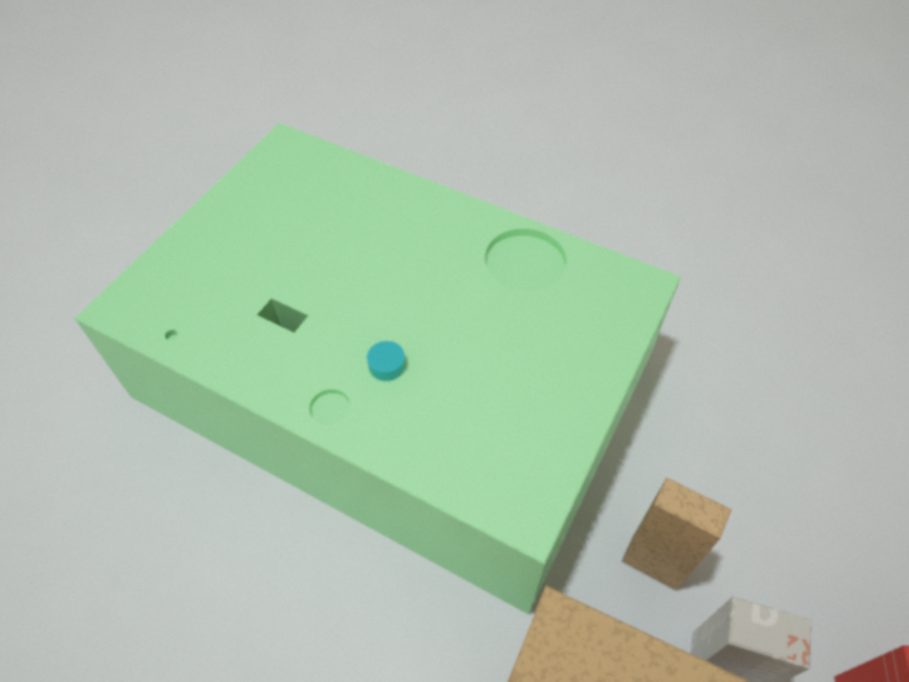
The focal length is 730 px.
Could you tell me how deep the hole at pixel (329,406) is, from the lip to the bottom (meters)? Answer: 0.003 m.
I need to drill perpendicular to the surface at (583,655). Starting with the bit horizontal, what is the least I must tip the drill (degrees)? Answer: 90°.
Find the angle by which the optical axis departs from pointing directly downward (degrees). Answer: 35°.
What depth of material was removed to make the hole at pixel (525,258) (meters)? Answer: 0.005 m.
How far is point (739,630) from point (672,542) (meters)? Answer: 0.039 m.
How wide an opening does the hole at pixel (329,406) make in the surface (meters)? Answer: 0.016 m.
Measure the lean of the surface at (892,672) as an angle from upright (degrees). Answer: 0°.
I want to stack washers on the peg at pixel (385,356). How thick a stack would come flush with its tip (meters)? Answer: 0.007 m.
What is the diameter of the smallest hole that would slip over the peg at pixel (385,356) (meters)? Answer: 0.015 m.
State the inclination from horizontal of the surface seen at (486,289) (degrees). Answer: 0°.
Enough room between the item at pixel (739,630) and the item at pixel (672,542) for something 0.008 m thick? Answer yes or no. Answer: Yes.
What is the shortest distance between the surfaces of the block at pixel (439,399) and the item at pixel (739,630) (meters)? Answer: 0.062 m.
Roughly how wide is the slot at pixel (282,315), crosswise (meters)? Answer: 0.010 m.
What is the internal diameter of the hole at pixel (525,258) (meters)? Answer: 0.037 m.
